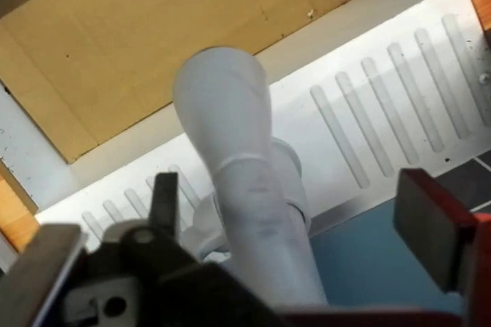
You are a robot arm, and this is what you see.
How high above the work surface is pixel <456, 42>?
0.0 centimetres
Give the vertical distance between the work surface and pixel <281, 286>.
22.3 centimetres
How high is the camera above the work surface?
32.7 centimetres
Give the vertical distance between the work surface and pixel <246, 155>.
18.8 centimetres
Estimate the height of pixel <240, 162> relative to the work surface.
19.0 centimetres
